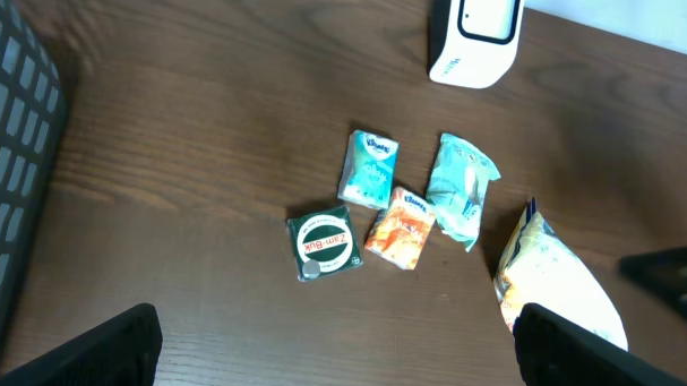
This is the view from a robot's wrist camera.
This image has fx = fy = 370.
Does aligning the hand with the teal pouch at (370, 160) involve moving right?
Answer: yes
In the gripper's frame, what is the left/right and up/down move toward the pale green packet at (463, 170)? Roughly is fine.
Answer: 6 in right / 3 in down
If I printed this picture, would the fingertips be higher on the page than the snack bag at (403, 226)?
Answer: no
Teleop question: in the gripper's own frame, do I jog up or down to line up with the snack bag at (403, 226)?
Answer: down
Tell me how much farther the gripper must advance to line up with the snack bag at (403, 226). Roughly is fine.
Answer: 10 in
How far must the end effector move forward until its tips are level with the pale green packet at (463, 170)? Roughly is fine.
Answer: 12 in
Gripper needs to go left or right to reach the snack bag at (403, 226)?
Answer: right
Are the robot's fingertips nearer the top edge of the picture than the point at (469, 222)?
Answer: no
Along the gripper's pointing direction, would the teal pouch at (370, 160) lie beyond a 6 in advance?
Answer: yes
